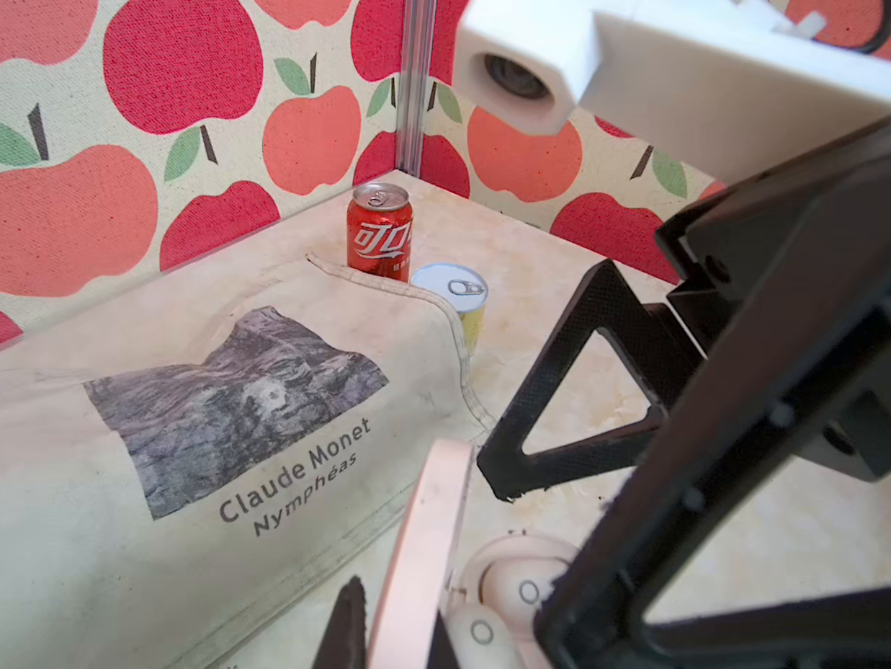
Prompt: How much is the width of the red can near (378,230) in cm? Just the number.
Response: 6.2

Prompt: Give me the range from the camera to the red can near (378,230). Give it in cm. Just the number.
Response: 45.3

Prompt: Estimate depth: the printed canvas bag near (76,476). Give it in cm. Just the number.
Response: 24.9

